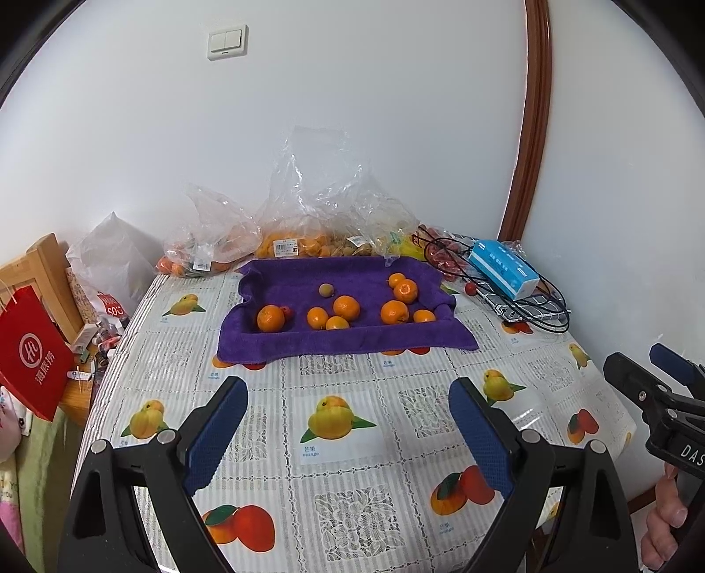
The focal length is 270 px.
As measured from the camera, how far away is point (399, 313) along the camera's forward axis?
1.332 ft

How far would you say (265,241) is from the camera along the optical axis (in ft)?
1.862

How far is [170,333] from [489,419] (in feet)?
1.505

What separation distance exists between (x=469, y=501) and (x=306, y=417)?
0.217 meters

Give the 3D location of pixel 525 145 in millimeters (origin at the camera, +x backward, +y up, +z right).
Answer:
(-550, 461, 508)

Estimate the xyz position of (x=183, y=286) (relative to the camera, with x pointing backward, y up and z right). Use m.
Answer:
(-0.482, 0.041, -0.337)

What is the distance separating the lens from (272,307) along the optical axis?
0.391 m

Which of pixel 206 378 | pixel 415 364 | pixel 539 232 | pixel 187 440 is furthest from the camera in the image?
pixel 539 232

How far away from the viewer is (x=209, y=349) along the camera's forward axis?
0.368 m

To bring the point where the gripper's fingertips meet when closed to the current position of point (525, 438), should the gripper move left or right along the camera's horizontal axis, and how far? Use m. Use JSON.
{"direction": "right", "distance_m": 0.058}

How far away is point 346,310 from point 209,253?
12.13 inches

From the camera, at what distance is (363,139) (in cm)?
54.6

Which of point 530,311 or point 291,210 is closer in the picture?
point 291,210

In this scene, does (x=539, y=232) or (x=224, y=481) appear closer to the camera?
(x=224, y=481)

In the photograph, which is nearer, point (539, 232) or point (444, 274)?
point (444, 274)

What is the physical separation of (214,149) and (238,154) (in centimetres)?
6.3

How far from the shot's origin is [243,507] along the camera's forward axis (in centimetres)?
20.2

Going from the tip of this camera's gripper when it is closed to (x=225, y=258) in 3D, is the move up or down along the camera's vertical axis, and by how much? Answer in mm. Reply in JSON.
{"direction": "up", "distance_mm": 125}

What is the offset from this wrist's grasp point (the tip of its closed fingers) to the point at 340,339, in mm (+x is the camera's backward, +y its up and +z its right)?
(-241, -11, -10)

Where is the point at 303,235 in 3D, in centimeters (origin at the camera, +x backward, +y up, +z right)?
(-54.8, 14.9, -9.3)

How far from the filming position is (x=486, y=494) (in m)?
0.221

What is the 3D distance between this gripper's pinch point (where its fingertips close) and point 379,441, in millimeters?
192

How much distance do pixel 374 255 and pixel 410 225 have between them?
14.3 centimetres

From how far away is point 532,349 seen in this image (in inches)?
15.94

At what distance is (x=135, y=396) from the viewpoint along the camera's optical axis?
279 mm

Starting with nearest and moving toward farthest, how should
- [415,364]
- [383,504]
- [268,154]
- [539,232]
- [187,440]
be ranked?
[187,440]
[383,504]
[415,364]
[268,154]
[539,232]

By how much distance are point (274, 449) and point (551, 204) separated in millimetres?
832
